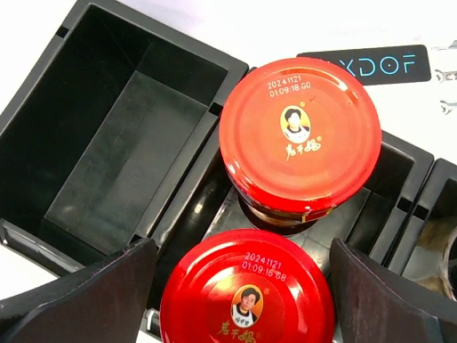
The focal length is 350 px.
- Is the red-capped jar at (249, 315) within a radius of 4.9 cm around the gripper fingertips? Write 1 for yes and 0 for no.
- 1
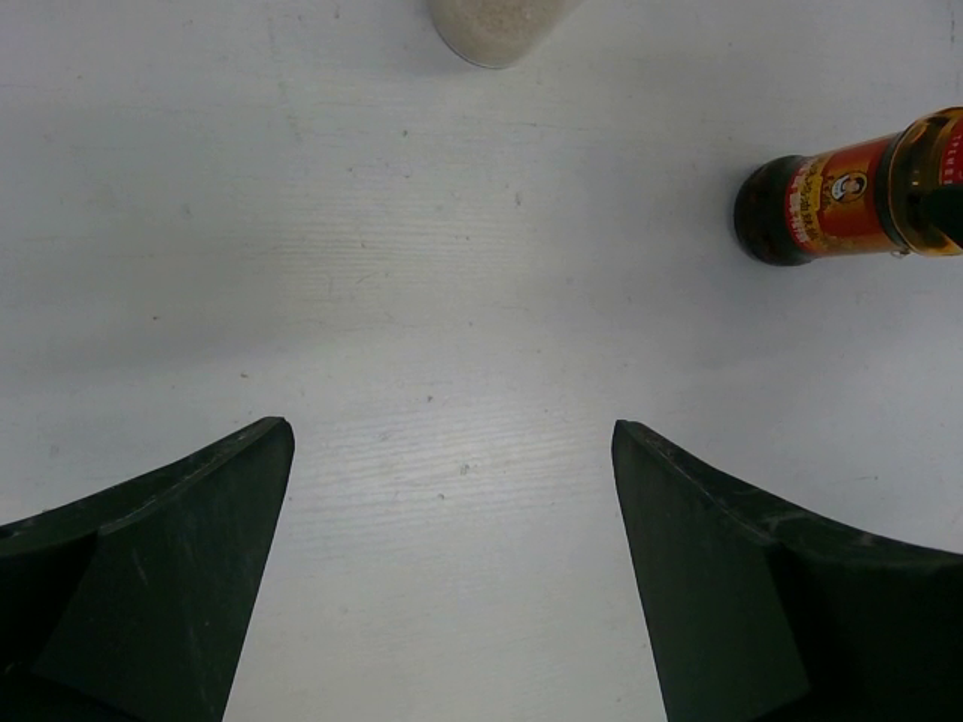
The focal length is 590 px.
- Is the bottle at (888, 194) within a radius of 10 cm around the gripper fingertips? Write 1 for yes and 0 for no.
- 0
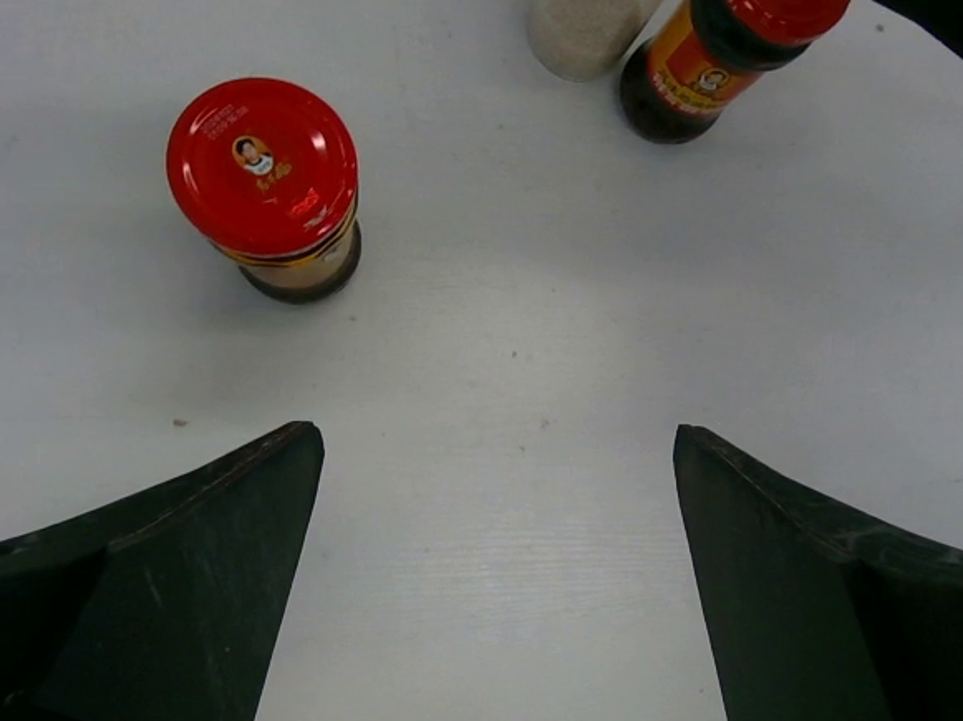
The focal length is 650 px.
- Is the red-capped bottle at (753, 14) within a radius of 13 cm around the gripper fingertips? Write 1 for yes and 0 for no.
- 0
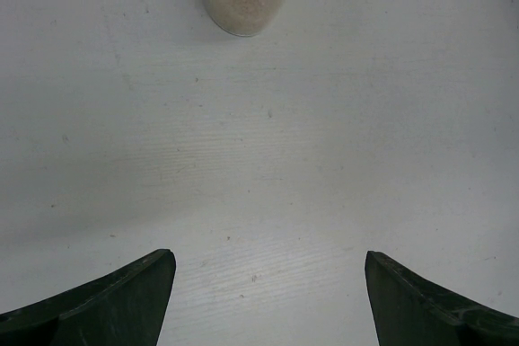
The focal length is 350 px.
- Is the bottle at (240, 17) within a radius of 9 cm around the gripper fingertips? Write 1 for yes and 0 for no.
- 0
